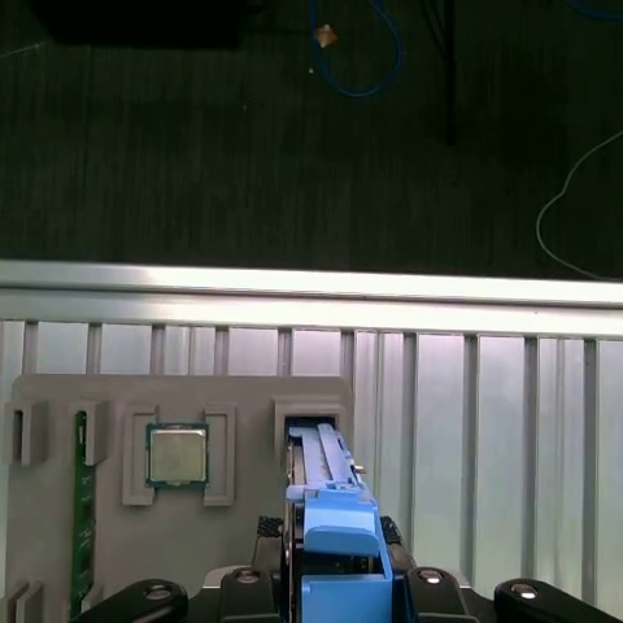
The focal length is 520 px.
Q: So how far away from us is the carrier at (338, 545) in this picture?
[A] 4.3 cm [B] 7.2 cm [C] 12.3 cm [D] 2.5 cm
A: C
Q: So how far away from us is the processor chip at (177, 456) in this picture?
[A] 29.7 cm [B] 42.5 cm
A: A
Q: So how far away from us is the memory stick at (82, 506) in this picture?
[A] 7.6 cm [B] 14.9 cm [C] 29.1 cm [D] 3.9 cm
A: C
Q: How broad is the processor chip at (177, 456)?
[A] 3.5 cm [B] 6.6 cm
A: A
